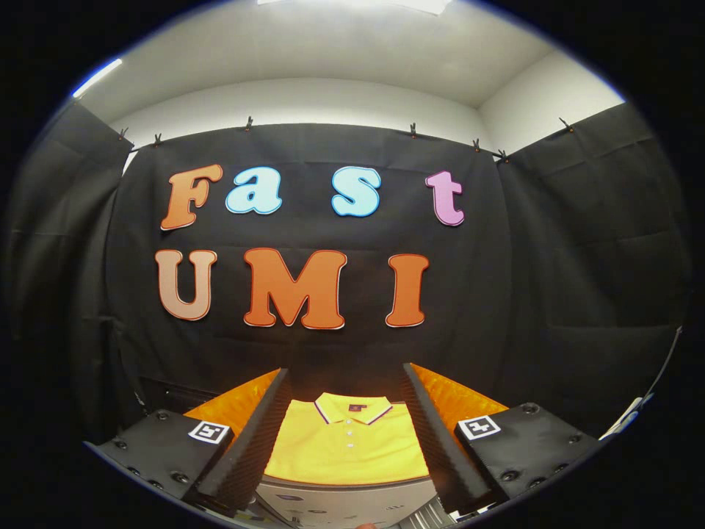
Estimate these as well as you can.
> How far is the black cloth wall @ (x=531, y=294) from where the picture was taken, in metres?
0.892 metres
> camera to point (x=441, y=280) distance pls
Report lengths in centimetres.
92.5 centimetres
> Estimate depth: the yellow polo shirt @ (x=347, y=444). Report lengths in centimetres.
35.4 centimetres
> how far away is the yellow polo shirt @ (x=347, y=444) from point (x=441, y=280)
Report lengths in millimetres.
771 millimetres
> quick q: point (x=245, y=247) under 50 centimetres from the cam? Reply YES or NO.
NO
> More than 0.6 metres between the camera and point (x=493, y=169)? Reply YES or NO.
YES
